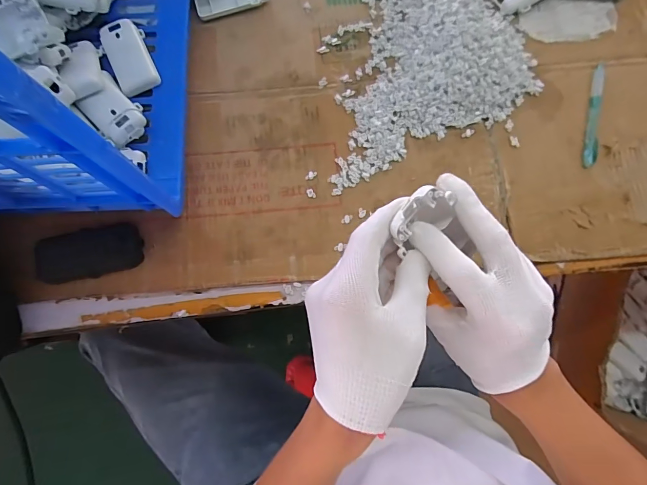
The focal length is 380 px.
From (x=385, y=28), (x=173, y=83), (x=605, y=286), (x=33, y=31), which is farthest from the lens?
(x=605, y=286)

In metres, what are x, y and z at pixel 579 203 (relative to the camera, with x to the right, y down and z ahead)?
(0.281, -0.044, 0.436)

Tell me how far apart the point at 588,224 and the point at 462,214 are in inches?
10.44

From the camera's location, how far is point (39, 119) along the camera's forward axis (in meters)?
0.19

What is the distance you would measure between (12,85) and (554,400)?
394mm

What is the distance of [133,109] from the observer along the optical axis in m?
0.39

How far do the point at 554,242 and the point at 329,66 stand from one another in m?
0.33

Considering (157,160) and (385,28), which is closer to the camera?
(157,160)

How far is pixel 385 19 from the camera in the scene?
459 mm

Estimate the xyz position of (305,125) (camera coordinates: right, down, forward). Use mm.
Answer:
(-22, -139, 441)

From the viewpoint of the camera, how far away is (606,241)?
43.2cm

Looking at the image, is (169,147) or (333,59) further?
(333,59)

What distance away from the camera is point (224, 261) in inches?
16.23

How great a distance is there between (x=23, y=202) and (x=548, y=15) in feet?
2.06

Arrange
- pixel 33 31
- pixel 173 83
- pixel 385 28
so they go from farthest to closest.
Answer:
1. pixel 385 28
2. pixel 173 83
3. pixel 33 31

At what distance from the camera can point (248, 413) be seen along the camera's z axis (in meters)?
0.49

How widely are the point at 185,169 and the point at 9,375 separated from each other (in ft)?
2.52

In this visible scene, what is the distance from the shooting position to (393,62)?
0.45 meters

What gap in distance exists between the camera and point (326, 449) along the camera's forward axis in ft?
0.81

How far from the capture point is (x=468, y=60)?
1.386 ft

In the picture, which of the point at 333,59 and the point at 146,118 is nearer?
the point at 146,118

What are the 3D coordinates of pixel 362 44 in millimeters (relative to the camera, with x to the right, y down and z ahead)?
(47, -244, 457)

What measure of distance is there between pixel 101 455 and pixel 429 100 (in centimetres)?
120.5
